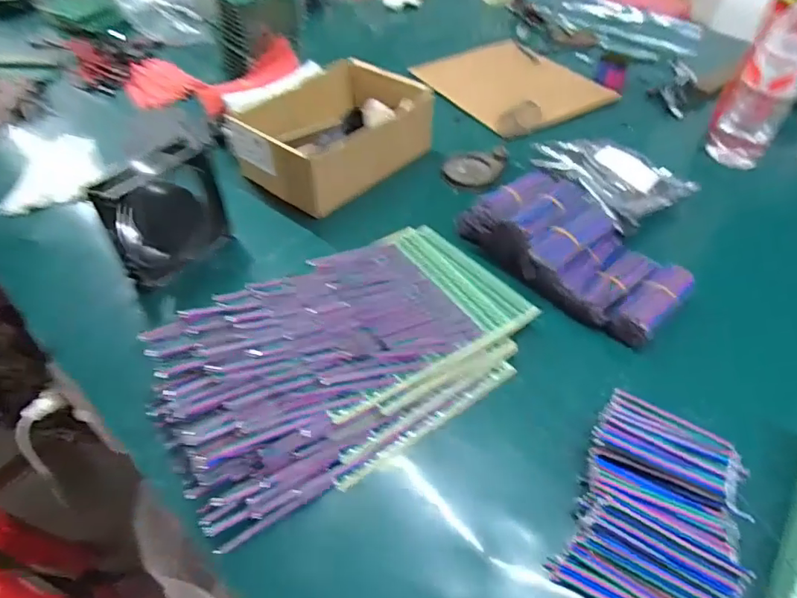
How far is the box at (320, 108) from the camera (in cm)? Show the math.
Edges: (246, 176), (430, 88)
Physical size: about 26.8 cm
Size in the image = sqrt((430 - 246)^2 + (176 - 88)^2) = 204 px
Focal length: about 520 px
Distance from the camera = focal length * physical size / size in the image = 520 * 26.8 / 204 = 68.3 cm
